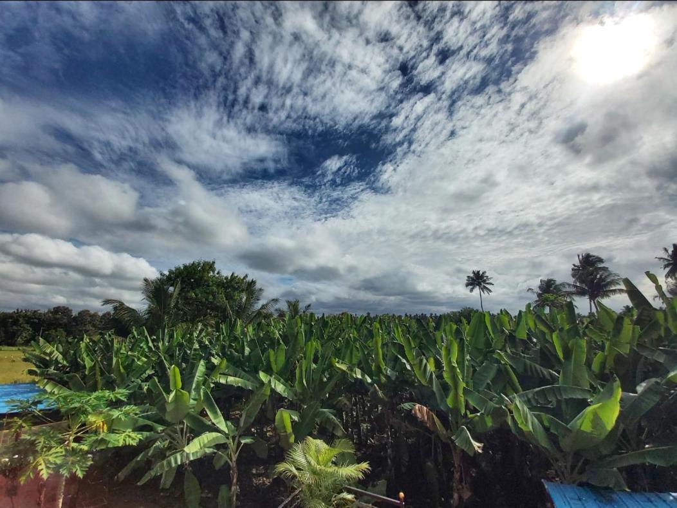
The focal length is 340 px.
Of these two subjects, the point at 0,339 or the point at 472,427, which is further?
the point at 0,339

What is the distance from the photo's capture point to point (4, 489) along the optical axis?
6.48 metres

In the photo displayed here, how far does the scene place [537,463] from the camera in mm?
6906

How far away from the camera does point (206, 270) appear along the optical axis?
34781mm

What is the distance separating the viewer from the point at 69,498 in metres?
7.24

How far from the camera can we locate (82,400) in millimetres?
5590

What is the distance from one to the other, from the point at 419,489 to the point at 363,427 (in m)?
4.38

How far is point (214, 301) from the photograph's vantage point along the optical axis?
3216cm

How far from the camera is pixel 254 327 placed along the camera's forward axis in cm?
1518

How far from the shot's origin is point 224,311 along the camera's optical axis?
1217 inches

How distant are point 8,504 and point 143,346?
17.6 ft

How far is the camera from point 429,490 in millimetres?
7734

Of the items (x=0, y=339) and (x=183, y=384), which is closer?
(x=183, y=384)

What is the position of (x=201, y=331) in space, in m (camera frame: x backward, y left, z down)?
(-19.25, 7.74, 4.38)

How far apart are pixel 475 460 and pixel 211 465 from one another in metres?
7.13

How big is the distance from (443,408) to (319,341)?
472cm

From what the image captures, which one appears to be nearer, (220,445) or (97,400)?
(97,400)

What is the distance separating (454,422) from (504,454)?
3.46m

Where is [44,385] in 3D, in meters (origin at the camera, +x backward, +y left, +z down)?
(-7.91, 6.80, 3.05)

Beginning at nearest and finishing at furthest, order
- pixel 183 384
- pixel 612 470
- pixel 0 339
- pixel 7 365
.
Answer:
pixel 612 470
pixel 183 384
pixel 7 365
pixel 0 339

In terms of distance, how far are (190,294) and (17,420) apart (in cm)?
2717

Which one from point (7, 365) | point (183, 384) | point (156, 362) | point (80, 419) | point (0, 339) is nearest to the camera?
point (80, 419)

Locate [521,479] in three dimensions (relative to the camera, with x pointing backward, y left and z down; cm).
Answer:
(-770, -412, 509)
